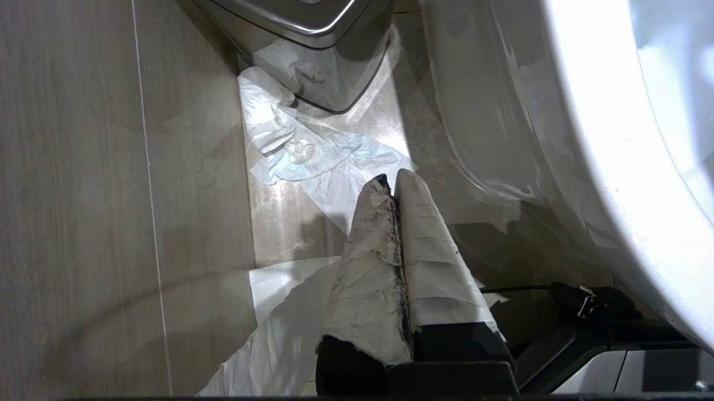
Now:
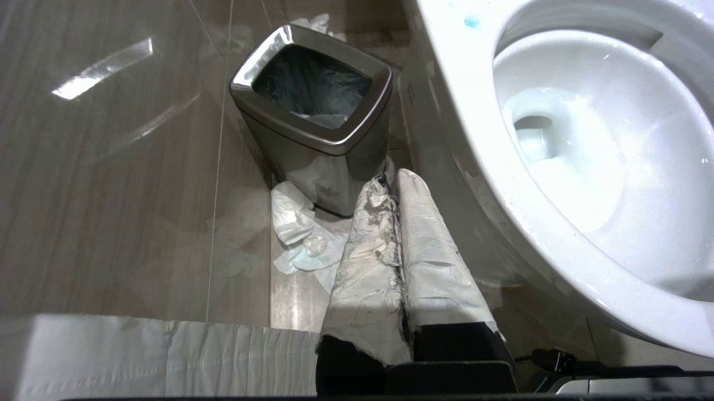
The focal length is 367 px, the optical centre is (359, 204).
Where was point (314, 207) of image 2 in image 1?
[296, 99]
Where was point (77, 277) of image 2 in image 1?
out of view
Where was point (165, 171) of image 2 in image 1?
[28, 118]
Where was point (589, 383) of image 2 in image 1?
[625, 356]
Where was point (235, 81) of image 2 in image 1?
out of view
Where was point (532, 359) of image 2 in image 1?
[550, 291]
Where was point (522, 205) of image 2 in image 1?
[637, 196]
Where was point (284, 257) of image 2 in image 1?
[262, 164]
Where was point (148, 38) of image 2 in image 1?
out of view
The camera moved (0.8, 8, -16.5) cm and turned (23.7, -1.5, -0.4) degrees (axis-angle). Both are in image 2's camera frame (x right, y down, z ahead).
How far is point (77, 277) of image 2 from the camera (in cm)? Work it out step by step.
Match in image 1: out of view, so can't triangulate
Depth by eye ~ 27.0 cm
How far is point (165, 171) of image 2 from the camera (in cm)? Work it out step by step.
Match in image 1: (28, 118)
Lens distortion: small
With the camera's turn undone = (28, 118) rotated by (-23.7, 1.5, 0.4) degrees = (48, 270)
Parallax in x = 48 - 165 = -117 px
Pixels from centre = 48 - 359 = -311 px
Depth = (focal length * move right - pixels from centre * move ahead) / parallax = (367 * 0.8 - (-311) * (-16.5)) / (-117) = (293.6 - 5131.5) / (-117) = -4837.9 / (-117) = 41.3 cm
